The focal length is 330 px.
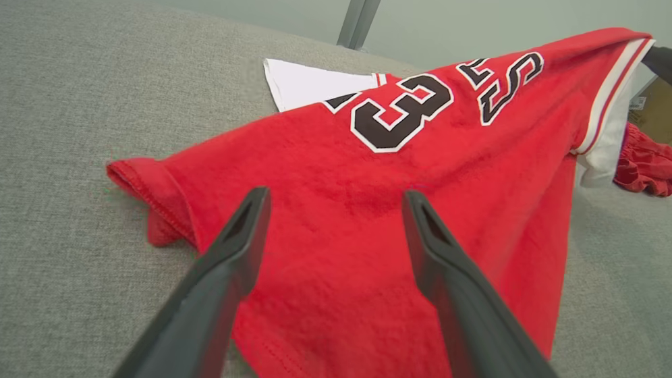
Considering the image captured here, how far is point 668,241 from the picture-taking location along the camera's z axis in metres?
0.333

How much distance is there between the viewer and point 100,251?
0.148m

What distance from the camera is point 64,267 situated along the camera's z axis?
0.138 metres

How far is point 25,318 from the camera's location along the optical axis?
0.404ft

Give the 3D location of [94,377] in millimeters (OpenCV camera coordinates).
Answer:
(-94, 74, 121)

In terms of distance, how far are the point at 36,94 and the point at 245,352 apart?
0.657ft

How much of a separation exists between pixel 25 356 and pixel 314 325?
0.117m

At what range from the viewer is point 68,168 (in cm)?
16.6

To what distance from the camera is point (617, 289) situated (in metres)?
0.257

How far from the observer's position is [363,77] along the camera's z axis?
13.39 inches

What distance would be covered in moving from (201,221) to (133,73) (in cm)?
14.2

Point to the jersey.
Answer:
(368, 179)

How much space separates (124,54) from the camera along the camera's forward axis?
24.1 centimetres

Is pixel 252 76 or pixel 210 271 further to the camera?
pixel 252 76

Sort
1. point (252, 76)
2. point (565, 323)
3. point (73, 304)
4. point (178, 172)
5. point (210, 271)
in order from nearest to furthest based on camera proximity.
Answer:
1. point (210, 271)
2. point (73, 304)
3. point (178, 172)
4. point (565, 323)
5. point (252, 76)

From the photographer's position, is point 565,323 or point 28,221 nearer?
point 28,221

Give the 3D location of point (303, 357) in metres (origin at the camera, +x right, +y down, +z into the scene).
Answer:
(-0.015, 0.079, 0.153)

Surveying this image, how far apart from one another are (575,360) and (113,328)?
0.258 metres
